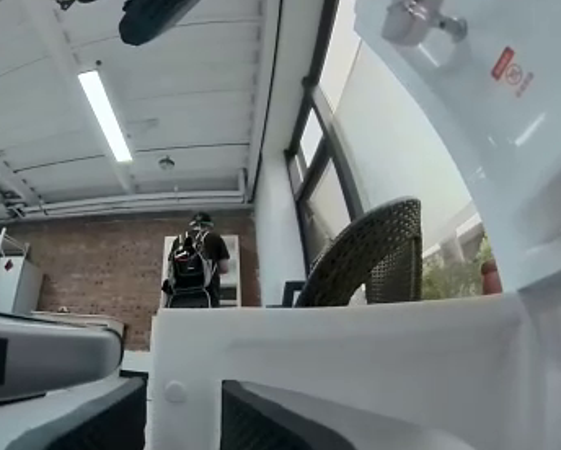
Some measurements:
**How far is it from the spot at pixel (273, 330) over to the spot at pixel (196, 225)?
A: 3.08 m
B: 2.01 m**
B

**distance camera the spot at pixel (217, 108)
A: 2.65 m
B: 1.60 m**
A

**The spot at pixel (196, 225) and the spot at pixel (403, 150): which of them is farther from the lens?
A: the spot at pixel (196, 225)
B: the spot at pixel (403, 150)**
A

